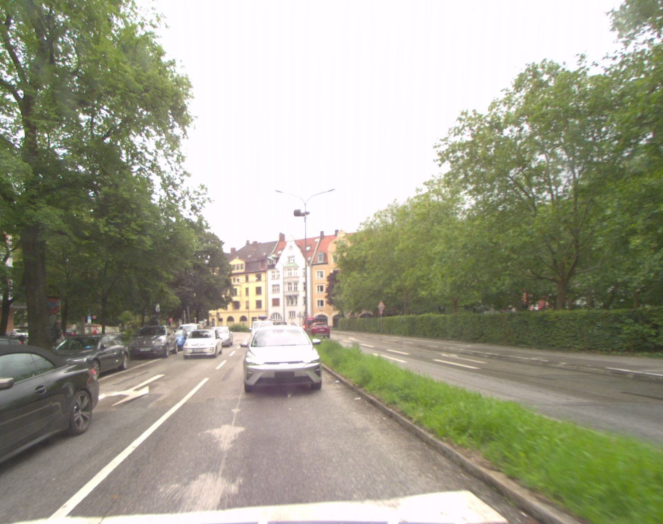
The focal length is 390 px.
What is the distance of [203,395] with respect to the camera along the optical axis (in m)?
8.61

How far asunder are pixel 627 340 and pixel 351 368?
39.6 ft

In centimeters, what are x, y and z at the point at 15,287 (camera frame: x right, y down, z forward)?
(-2265, 151, 2420)

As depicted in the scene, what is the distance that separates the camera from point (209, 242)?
60004mm

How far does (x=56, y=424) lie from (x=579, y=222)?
2638cm

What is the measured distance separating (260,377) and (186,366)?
8.49 m

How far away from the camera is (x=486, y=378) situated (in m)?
12.2

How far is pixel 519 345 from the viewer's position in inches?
864

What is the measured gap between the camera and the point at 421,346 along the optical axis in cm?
2562

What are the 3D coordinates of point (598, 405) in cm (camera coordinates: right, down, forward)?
(530, 297, 851)

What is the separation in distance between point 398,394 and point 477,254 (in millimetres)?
22012

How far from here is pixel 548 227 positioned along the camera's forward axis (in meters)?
19.6

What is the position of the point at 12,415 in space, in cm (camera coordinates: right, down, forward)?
(-344, 160, 343)

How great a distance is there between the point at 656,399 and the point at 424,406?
6382mm

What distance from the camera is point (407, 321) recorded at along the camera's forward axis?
37.1 m

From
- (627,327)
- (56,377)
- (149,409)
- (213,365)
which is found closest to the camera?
(56,377)

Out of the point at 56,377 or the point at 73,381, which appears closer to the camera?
the point at 56,377

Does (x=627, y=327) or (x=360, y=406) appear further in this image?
(x=627, y=327)

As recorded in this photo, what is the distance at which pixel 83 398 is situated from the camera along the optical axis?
4889 millimetres

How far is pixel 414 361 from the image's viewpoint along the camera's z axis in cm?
1723

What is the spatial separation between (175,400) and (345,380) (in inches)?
169

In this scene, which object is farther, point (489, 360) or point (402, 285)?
point (402, 285)

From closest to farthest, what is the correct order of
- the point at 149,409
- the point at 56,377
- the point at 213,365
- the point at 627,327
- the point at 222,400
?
1. the point at 56,377
2. the point at 149,409
3. the point at 222,400
4. the point at 213,365
5. the point at 627,327
